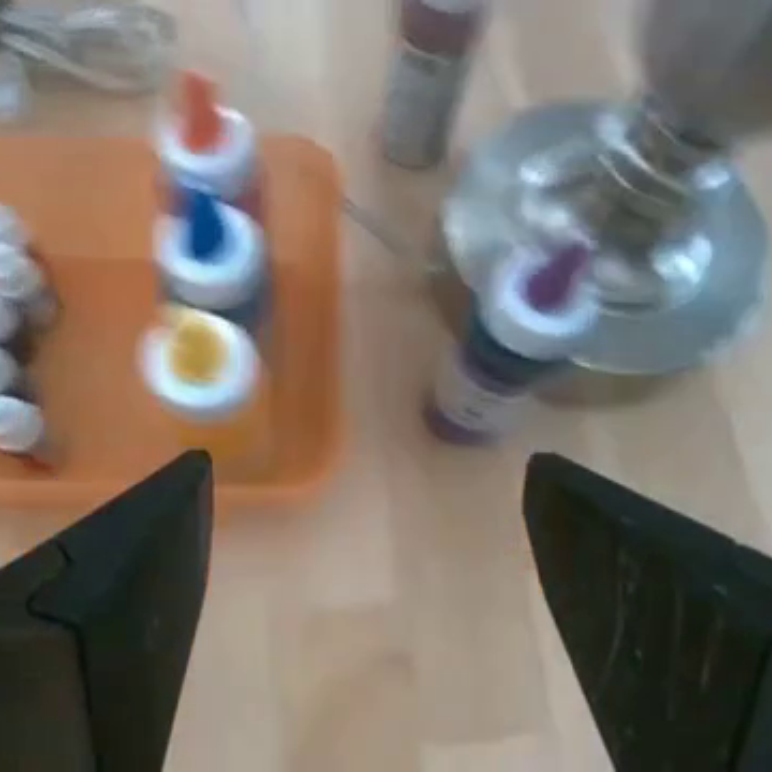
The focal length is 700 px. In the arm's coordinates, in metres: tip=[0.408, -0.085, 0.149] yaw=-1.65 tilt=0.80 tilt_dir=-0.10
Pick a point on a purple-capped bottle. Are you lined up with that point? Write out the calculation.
Purple-capped bottle: pixel (539, 307)
Spot straight below the gripper: (324, 622)
Error right in the picture: about 0.055 m
Error up in the picture: about 0.070 m
Picture right, in the arm's axes = (cos(yaw), sin(yaw)) = (cos(-1.65), sin(-1.65)) = (-0.079, -0.997)
Picture up, in the arm's axes = (-sin(yaw), cos(yaw)) = (0.997, -0.079)
Move = error right * picture right + error up * picture up = 0.055 * (-0.079, -0.997) + 0.070 * (0.997, -0.079) = (0.065, -0.060) m
Goal = tip + move = (0.408, -0.085) + (0.065, -0.060) = (0.473, -0.145) m
Length of the move = sqrt(0.065^2 + (-0.060)^2) = 0.088 m
Lined up (within 0.02 m)? 0.088 >= 0.02, so no
